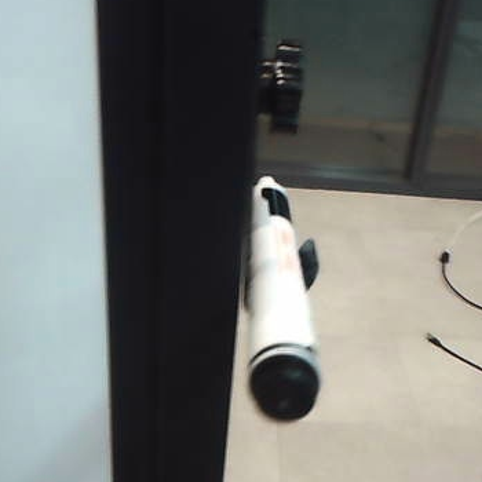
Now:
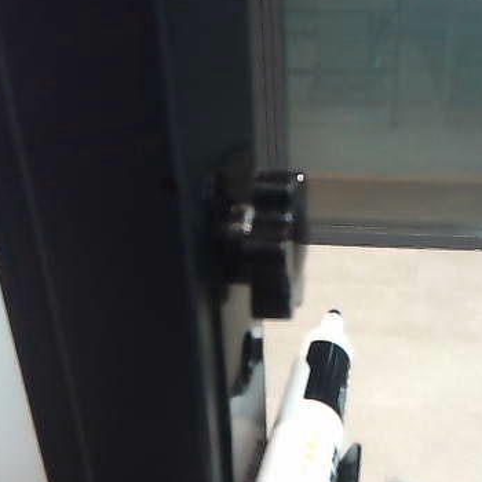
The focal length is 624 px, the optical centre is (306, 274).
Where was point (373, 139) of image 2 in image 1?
hidden
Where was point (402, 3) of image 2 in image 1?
out of view
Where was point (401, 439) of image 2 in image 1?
hidden
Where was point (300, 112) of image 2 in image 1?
hidden
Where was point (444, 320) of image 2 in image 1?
hidden
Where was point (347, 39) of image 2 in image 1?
out of view
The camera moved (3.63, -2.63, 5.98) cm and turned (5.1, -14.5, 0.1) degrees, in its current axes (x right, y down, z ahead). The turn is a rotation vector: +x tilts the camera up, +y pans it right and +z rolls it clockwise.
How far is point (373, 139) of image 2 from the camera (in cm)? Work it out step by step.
In image 1: hidden, so can't triangulate
Depth ≈ 213.8 cm
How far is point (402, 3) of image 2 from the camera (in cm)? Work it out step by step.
In image 1: out of view, so can't triangulate
Depth ≈ 193.3 cm
